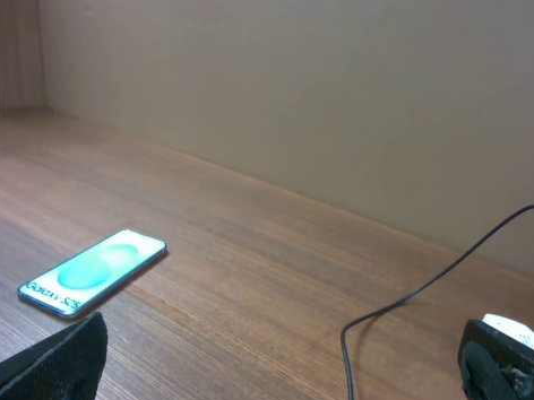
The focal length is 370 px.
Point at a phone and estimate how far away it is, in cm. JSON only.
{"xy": [69, 287], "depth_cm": 35.4}
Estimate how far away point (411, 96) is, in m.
0.553
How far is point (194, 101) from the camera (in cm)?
74.0
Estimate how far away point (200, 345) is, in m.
0.327
